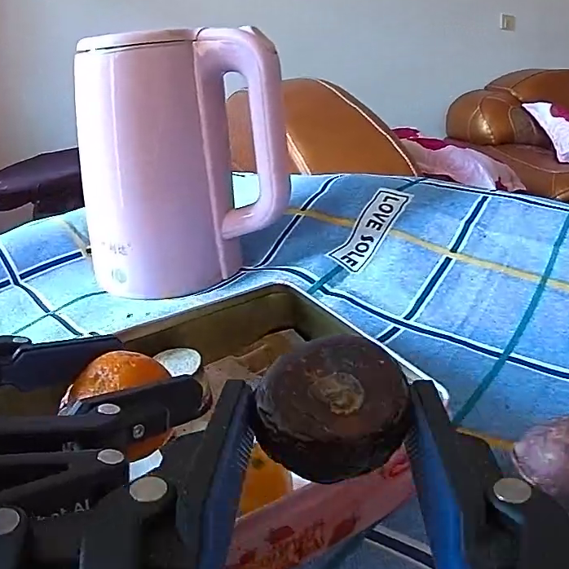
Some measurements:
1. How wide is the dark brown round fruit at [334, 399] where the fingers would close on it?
About 0.033m
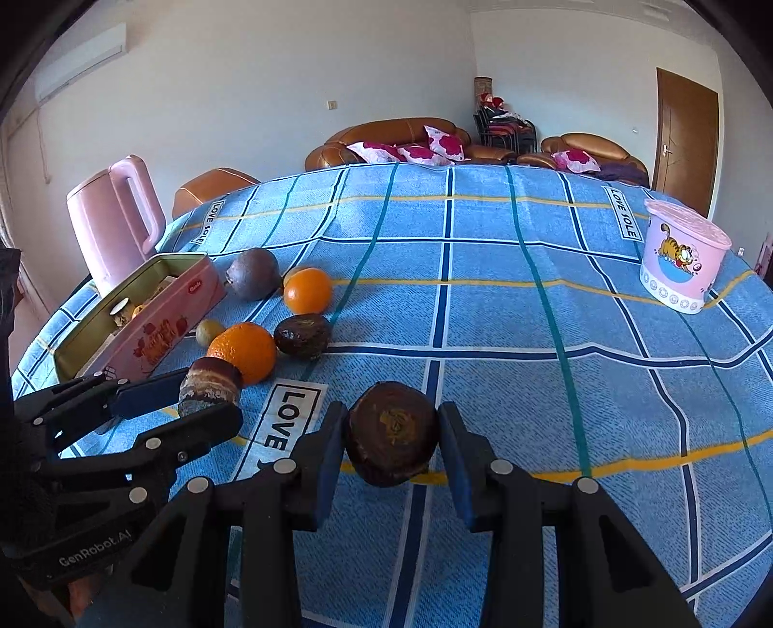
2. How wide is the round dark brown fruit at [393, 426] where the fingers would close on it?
About 0.035m
